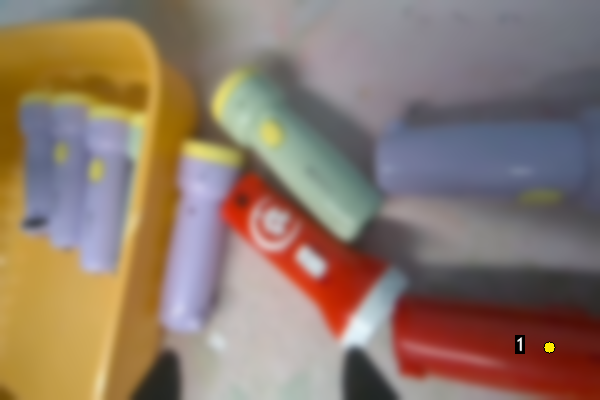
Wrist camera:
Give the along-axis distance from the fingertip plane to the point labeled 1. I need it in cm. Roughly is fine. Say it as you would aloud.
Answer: four centimetres
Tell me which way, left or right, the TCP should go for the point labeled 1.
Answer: right
